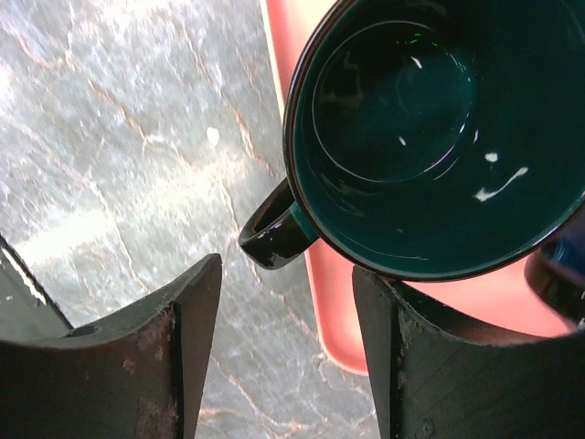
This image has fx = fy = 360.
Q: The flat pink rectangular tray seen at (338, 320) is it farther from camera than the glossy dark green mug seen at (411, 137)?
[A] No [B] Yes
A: [B] Yes
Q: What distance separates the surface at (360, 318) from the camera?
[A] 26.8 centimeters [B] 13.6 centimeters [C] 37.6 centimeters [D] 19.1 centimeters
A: [B] 13.6 centimeters
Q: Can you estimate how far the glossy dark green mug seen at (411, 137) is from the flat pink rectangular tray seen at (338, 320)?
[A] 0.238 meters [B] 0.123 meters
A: [B] 0.123 meters
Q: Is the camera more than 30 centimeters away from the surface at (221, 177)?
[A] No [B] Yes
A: [A] No
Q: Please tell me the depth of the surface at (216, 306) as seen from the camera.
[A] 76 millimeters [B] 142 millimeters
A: [B] 142 millimeters
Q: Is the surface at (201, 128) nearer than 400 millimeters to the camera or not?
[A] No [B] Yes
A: [B] Yes
